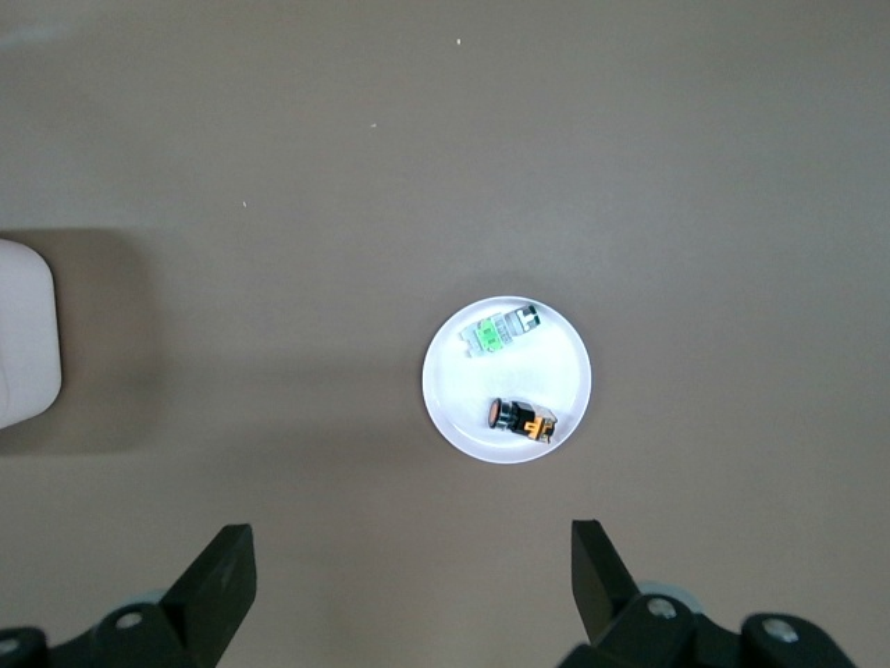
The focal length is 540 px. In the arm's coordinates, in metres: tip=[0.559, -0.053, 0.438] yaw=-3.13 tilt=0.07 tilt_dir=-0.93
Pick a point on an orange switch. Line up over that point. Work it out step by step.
Orange switch: at (524, 419)
Spot straight below the gripper: (450, 365)
Gap right in the image ≈ 0.078 m
Gap up in the image ≈ -0.055 m
Image right, in the arm's axes = (cos(yaw), sin(yaw)) = (cos(-3.13), sin(-3.13)) = (-1.000, -0.012)
Image up, in the arm's axes = (-sin(yaw), cos(yaw)) = (0.012, -1.000)
Move = gap right × image right + gap up × image up = 0.078 × (-1.000, -0.012) + (-0.055) × (0.012, -1.000) = (-0.079, 0.054) m
Goal = tip + move = (0.559, -0.053) + (-0.079, 0.054) = (0.480, 0.001) m
Length of the move = √((-0.079)² + 0.054²) = 0.096 m
Lined up already (within 0.02 m)? 0.096 ≥ 0.02, so no
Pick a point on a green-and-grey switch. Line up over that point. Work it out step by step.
Green-and-grey switch: at (499, 333)
Spot straight below the gripper: (450, 365)
Gap right in the image ≈ 0.053 m
Gap up in the image ≈ 0.036 m
Image right, in the arm's axes = (cos(yaw), sin(yaw)) = (cos(-3.13), sin(-3.13)) = (-1.000, -0.012)
Image up, in the arm's axes = (-sin(yaw), cos(yaw)) = (0.012, -1.000)
Move = gap right × image right + gap up × image up = 0.053 × (-1.000, -0.012) + 0.036 × (0.012, -1.000) = (-0.053, -0.037) m
Goal = tip + move = (0.559, -0.053) + (-0.053, -0.037) = (0.506, -0.090) m
Length of the move = √((-0.053)² + (-0.037)²) = 0.065 m
Lined up already (within 0.02 m)? 0.065 ≥ 0.02, so no
